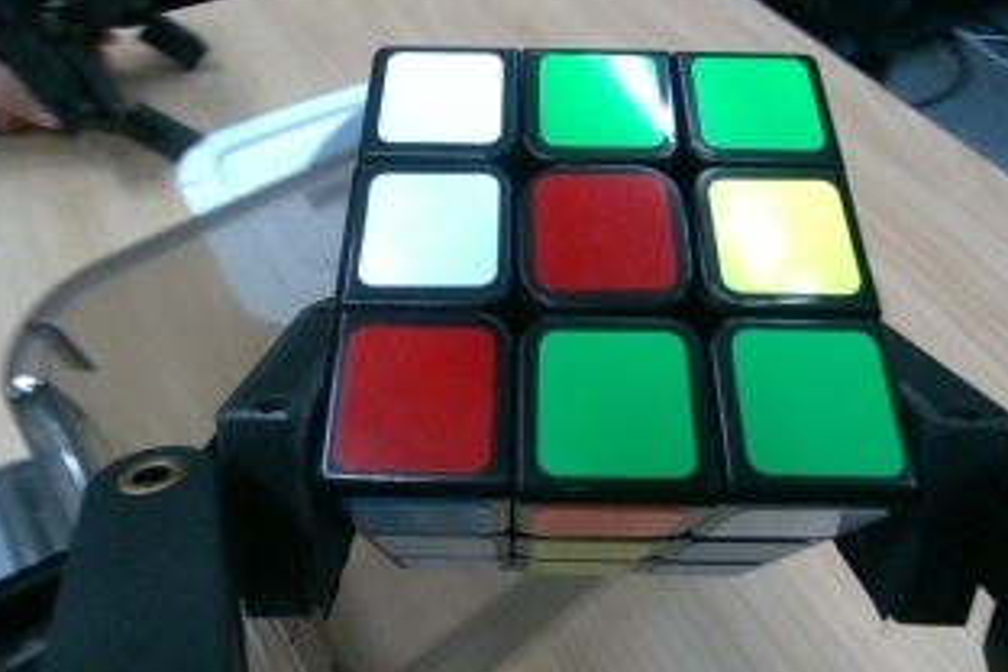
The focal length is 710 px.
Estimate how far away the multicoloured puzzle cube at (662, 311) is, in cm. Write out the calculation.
Physical size ≈ 5.8 cm
Endpoints: (340, 311), (877, 311)
Size in the image = 877 − 340 = 537 px
Distance from the camera = focal length × physical size ÷ size in the image = 710 × 5.8 ÷ 537 = 7.7 cm
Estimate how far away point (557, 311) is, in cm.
7.7
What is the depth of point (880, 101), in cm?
50.9
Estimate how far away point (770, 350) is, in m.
0.074
